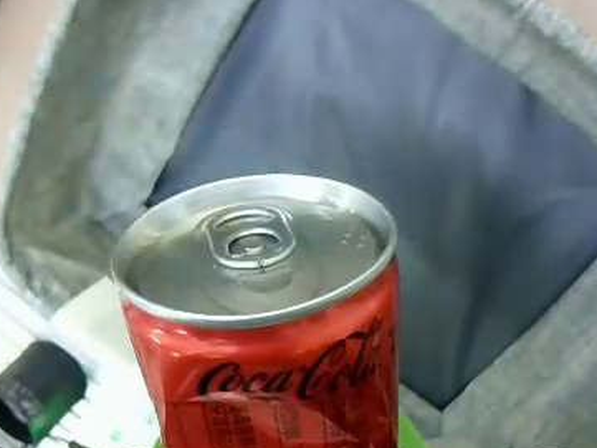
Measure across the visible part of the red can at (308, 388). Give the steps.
Actual size ≈ 4.5 cm
Opposite edges: (152, 400), (398, 382)
Size in pixels = √((398 - 152)² + (400 - 382)²) = 247 px
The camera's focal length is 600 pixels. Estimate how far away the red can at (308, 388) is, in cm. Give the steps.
Depth = focal length × actual size / size in pixels = 600 × 4.5 / 247 = 10.9 cm
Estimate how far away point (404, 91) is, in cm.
26.5
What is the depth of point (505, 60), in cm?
24.0
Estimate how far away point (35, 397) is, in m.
0.536
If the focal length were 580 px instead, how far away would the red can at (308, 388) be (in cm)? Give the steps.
Depth = focal length × actual size / size in pixels = 580 × 4.5 / 247 = 10.6 cm
